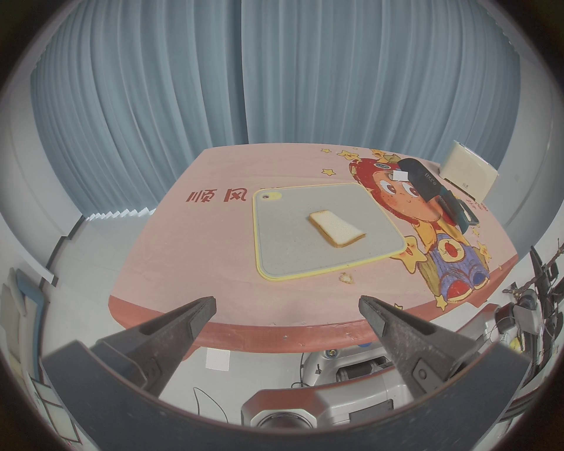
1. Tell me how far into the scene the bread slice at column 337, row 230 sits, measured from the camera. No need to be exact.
roughly 9 inches
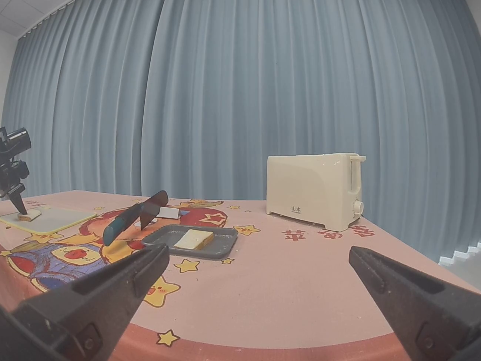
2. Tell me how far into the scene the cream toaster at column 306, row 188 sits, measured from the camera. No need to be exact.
roughly 17 inches
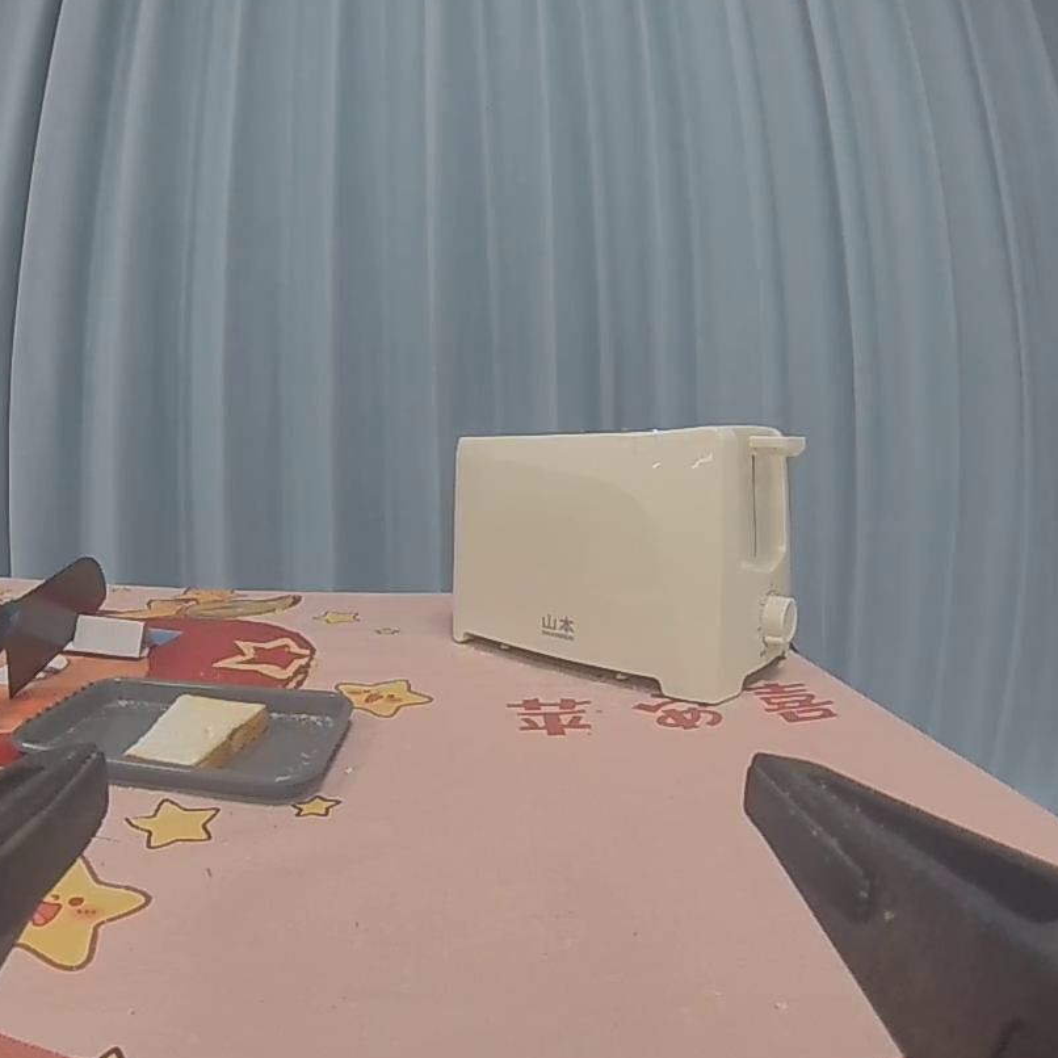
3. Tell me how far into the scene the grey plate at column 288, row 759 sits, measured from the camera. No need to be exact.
roughly 12 inches
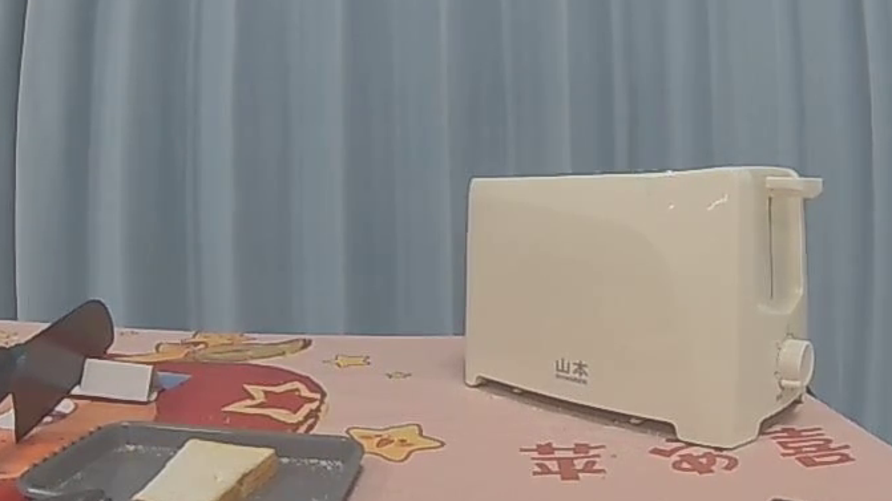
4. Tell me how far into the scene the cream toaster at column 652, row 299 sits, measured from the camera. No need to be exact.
roughly 16 inches
